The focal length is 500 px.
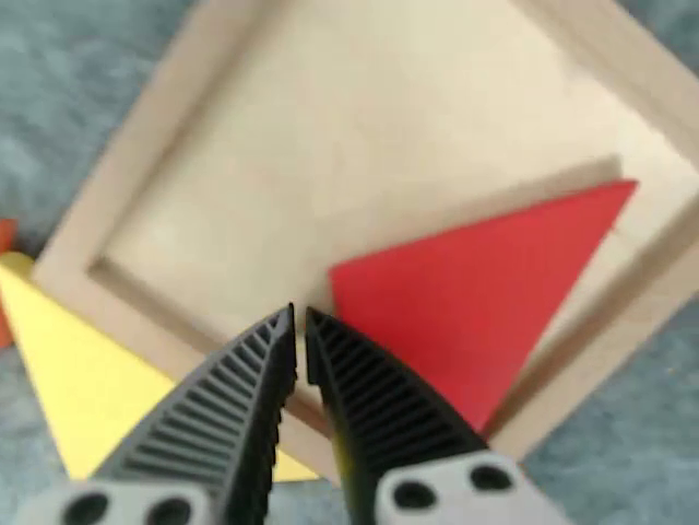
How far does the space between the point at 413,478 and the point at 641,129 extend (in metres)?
0.084

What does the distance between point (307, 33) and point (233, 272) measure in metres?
0.054

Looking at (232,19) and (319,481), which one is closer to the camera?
(232,19)

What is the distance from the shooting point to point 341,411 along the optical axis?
0.089 meters

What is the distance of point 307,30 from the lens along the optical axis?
0.099 meters

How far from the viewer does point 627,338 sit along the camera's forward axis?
111 mm

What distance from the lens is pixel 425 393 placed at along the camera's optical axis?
0.092m

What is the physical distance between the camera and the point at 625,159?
0.342 ft

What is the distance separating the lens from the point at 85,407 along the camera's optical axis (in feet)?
0.411

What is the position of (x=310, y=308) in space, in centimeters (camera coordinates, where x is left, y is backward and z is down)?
(0.6, -11.5, 1.2)

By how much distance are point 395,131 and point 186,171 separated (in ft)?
0.152

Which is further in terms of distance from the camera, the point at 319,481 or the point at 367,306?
the point at 319,481

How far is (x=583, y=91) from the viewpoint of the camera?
101mm

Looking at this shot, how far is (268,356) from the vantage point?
0.100 metres

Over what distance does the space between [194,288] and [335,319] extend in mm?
35

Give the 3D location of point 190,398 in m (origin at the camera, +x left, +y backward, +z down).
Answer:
(0.027, -0.091, 0.026)

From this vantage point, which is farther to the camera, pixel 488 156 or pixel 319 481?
pixel 319 481

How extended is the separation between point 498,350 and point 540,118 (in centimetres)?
5.1

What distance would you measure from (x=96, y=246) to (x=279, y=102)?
0.051m

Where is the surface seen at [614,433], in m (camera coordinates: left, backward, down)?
(-0.069, -0.125, 0.044)

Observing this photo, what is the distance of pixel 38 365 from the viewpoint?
121 millimetres
